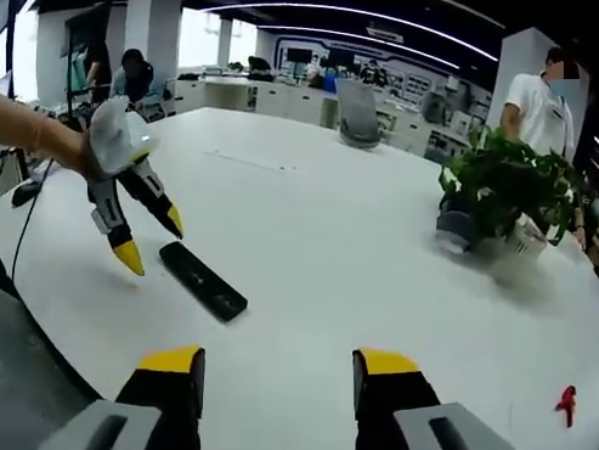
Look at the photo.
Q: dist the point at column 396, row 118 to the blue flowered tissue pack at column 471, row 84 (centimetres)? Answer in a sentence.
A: I'd need a view that shows the blue flowered tissue pack, and this one doesn't.
Q: What's the distance from my viewpoint to the point at column 145, row 280 (centimetres)? Tell me briefly.
A: Depth: 29.5 cm.
Q: how far away is the point at column 345, row 376 from the camera in this shot
Measure in centimetres. Answer in a sentence.
A: The camera is 24.0 cm from the point at column 345, row 376.
